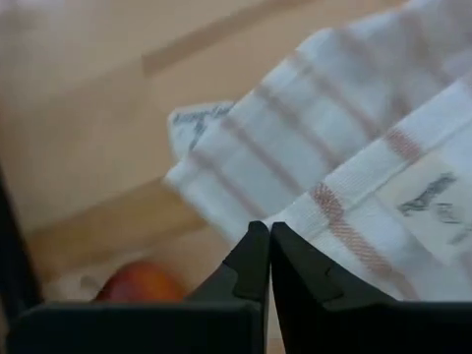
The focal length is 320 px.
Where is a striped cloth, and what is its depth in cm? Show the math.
Position in the image: (370, 68)
Endpoints: (317, 33), (387, 128)
Size in pixels = √((387 − 317)² + (128 − 33)²) = 118 px
True size ≈ 8.2 cm
Depth = focal length × true size ÷ size in pixels = 320 × 8.2 ÷ 118 = 22.2 cm
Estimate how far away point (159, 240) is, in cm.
23.9
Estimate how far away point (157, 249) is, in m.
0.240
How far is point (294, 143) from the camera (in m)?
0.225
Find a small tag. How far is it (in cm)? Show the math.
Position in the image: (448, 212)
Endpoints: (413, 234), (467, 182)
Size in pixels = √((467 − 413)² + (234 − 182)²) = 75 px
True size ≈ 4.9 cm
Depth = focal length × true size ÷ size in pixels = 320 × 4.9 ÷ 75 = 20.9 cm
